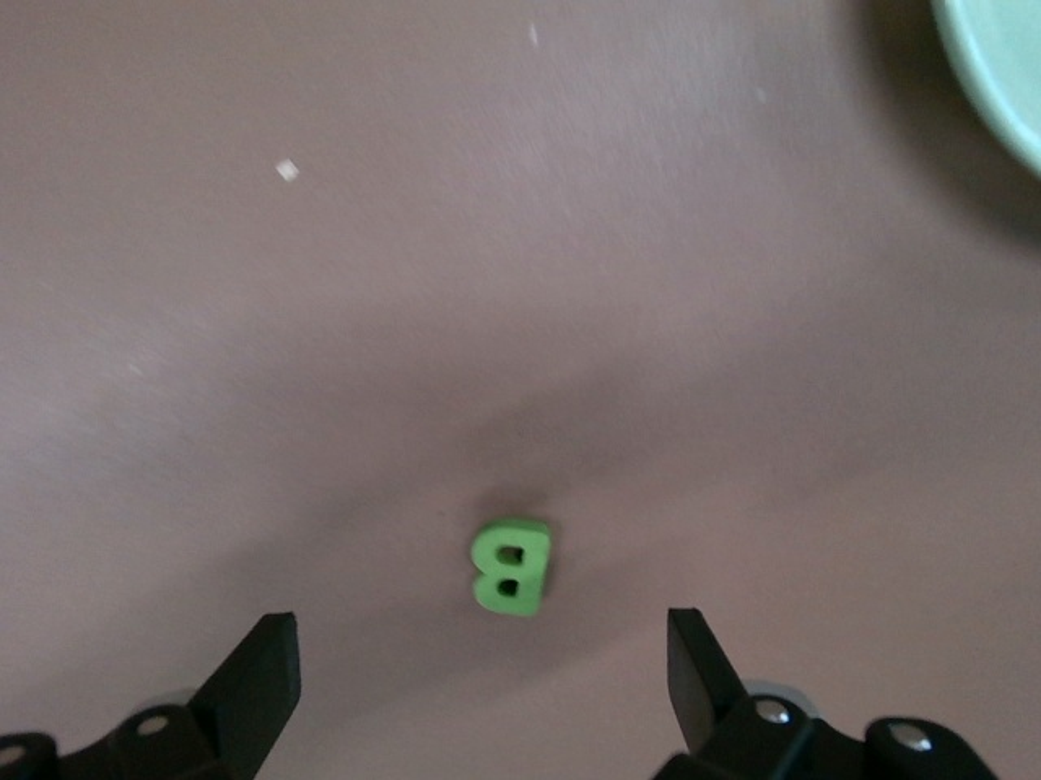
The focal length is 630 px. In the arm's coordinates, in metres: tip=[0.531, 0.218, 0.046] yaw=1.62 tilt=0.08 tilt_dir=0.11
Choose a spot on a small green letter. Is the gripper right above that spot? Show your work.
Small green letter: pixel (511, 545)
Spot straight below the gripper: (489, 548)
Gap right in the image ≈ 0.008 m
Gap up in the image ≈ 0.001 m
Image right, in the arm's axes = (cos(yaw), sin(yaw)) = (cos(1.62), sin(1.62)) = (-0.049, 0.999)
Image up, in the arm's axes = (-sin(yaw), cos(yaw)) = (-0.999, -0.049)
Move = gap right · image right + gap up · image up = 0.008 · (-0.049, 0.999) + 0.001 · (-0.999, -0.049) = (-0.001, 0.008) m
Target = tip + move = (0.531, 0.218) + (-0.001, 0.008) = (0.530, 0.226) m
Distance to move = √((-0.001)² + 0.008²) = 0.008 m
Lined up (within 0.02 m)? 0.008 < 0.02, so yes
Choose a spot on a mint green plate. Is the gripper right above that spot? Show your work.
Mint green plate: pixel (993, 36)
Spot straight below the gripper: (489, 548)
Gap right in the image ≈ 0.144 m
Gap up in the image ≈ 0.152 m
Image right, in the arm's axes = (cos(yaw), sin(yaw)) = (cos(1.62), sin(1.62)) = (-0.049, 0.999)
Image up, in the arm's axes = (-sin(yaw), cos(yaw)) = (-0.999, -0.049)
Move = gap right · image right + gap up · image up = 0.144 · (-0.049, 0.999) + 0.152 · (-0.999, -0.049) = (-0.159, 0.136) m
Target = tip + move = (0.531, 0.218) + (-0.159, 0.136) = (0.372, 0.354) m
Distance to move = √((-0.159)² + 0.136²) = 0.209 m
Lined up (within 0.02 m)? 0.209 ≥ 0.02, so no
